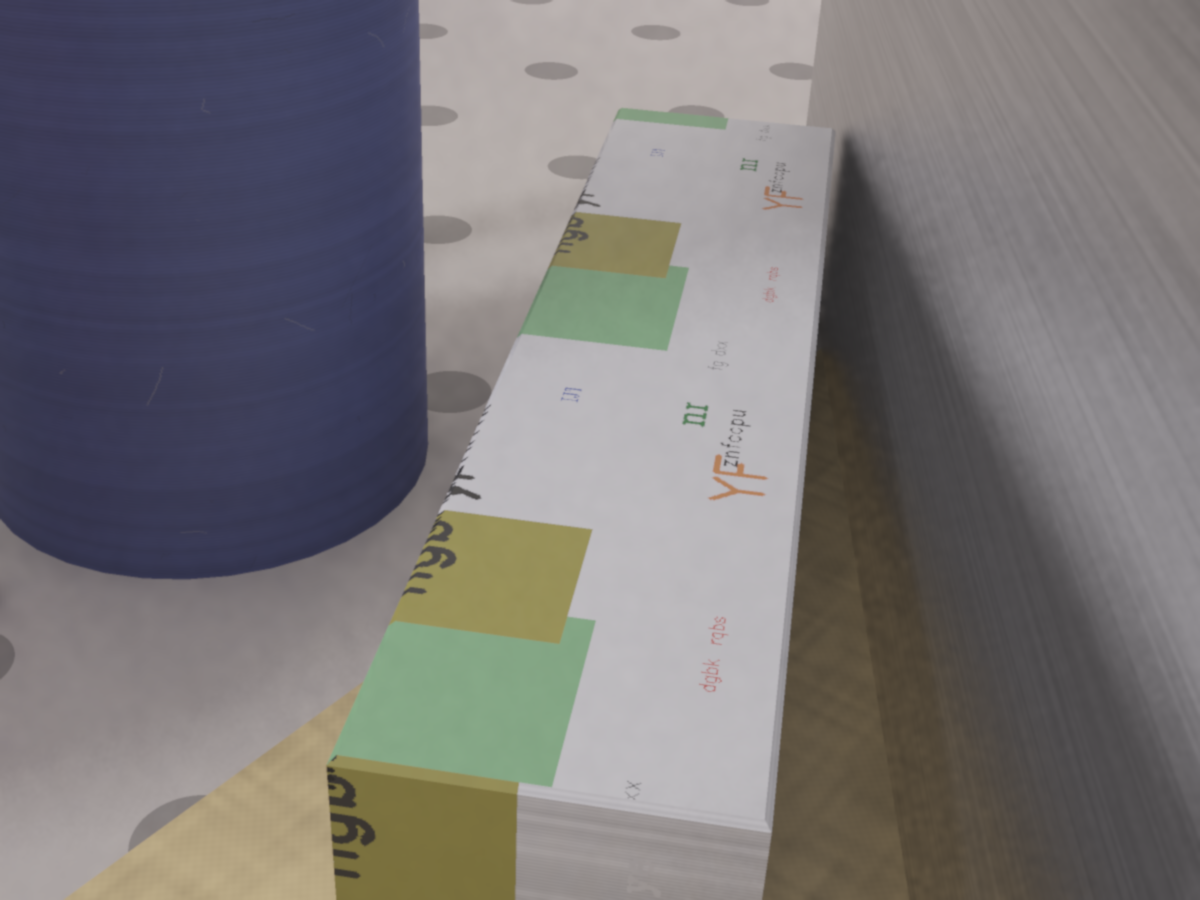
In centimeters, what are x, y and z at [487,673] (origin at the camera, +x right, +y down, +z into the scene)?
(-1.2, 2.3, 15.8)

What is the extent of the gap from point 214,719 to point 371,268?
0.226 feet

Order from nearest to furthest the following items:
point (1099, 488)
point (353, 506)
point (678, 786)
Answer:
point (1099, 488) < point (678, 786) < point (353, 506)

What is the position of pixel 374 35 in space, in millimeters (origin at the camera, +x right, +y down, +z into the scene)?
(-31, -57, 209)

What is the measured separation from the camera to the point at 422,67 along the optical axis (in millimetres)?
439

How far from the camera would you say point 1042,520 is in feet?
0.45

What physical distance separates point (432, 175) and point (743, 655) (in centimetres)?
23.5

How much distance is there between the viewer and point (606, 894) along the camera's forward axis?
0.15 m

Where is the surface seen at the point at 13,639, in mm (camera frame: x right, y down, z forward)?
(-85, 28, 221)

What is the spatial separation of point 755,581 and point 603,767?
0.115 ft

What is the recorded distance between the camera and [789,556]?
17.8 centimetres

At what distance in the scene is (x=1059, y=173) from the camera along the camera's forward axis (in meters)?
0.14

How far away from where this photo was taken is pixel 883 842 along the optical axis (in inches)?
7.65

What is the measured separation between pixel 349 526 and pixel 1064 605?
0.14m

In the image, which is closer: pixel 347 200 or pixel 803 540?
pixel 347 200

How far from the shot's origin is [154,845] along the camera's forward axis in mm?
189

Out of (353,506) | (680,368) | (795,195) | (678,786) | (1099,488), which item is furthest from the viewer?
(795,195)

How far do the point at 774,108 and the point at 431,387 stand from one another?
0.18 metres

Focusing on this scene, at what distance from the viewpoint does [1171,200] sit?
0.11 metres

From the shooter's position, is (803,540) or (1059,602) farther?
(803,540)

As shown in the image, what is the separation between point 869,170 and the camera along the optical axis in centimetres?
25.5

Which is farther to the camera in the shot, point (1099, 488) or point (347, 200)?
point (347, 200)
